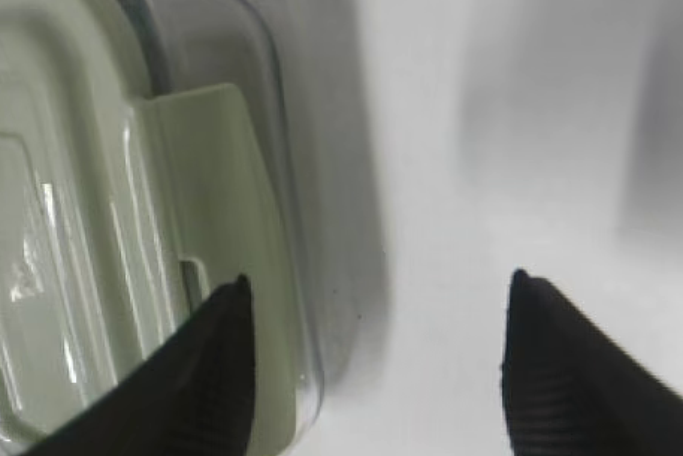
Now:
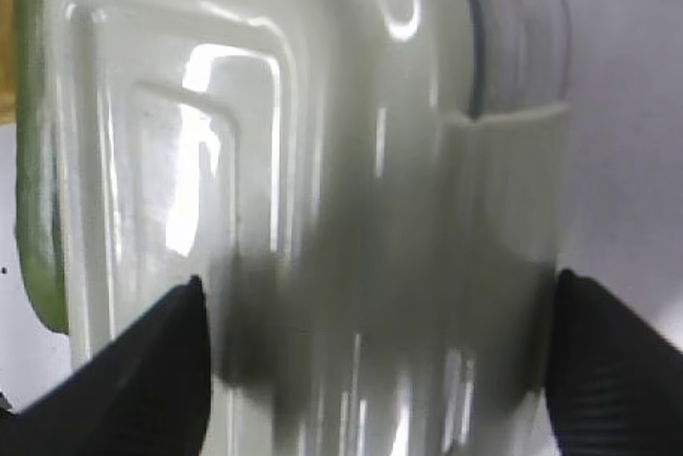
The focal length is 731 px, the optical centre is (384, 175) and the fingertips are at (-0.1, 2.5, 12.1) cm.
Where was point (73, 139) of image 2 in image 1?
out of view
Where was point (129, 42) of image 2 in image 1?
out of view
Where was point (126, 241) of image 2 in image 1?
out of view
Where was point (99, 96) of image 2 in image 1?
out of view
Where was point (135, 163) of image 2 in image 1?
out of view
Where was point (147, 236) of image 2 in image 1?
out of view
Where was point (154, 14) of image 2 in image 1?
out of view
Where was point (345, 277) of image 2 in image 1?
[105, 231]
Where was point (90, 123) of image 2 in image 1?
out of view
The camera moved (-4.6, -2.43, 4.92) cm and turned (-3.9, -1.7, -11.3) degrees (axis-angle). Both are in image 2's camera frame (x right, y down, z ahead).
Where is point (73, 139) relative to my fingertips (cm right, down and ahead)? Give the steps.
Match in image 1: out of view, so can't triangulate
Estimated depth ≈ 13.9 cm
Right of the camera = (x - centre x) * depth / focal length = (73 - 384) * 13.9 / 731 = -5.9 cm
Down from the camera = (y - centre y) * depth / focal length = (139 - 175) * 13.9 / 731 = -0.7 cm
From the fingertips = (right, down, depth) - fingertips = (-5.9, -0.7, 13.9) - (-0.1, 2.5, 12.1) = (-5.8, -3.2, 1.8) cm
Would closing now pinch that exact spot? no
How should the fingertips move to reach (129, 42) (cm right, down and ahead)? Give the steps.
Match in image 1: out of view, so can't triangulate
Estimated depth ≈ 12.2 cm
Right of the camera = (x - centre x) * depth / focal length = (129 - 384) * 12.2 / 731 = -4.3 cm
Down from the camera = (y - centre y) * depth / focal length = (42 - 175) * 12.2 / 731 = -2.2 cm
From the fingertips = (right, down, depth) - fingertips = (-4.3, -2.2, 12.2) - (-0.1, 2.5, 12.1) = (-4.2, -4.7, 0.1) cm
Would closing now pinch that exact spot? no
